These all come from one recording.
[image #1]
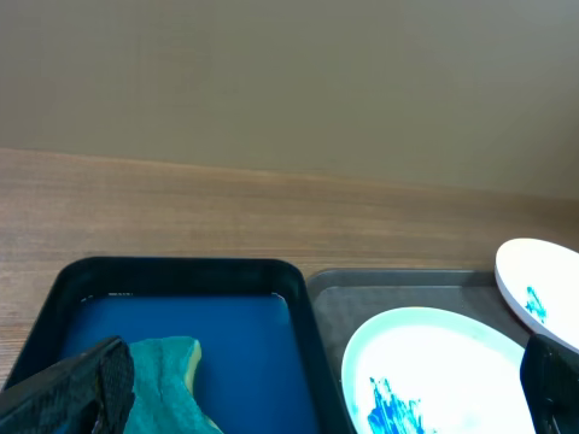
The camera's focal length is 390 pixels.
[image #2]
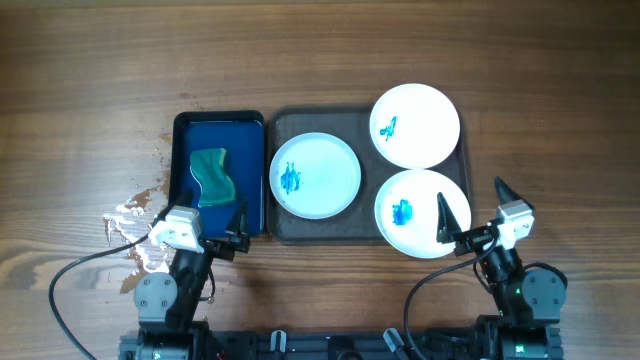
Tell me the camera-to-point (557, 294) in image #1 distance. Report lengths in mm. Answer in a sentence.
The z-distance from the camera to point (557, 294) in image #1 is 423mm.

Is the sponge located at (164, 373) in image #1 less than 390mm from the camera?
yes

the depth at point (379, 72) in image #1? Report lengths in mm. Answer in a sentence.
The z-distance from the camera to point (379, 72) in image #1 is 576mm.

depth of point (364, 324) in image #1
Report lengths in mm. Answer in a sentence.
In camera coordinates, point (364, 324) in image #1 has a depth of 326mm.

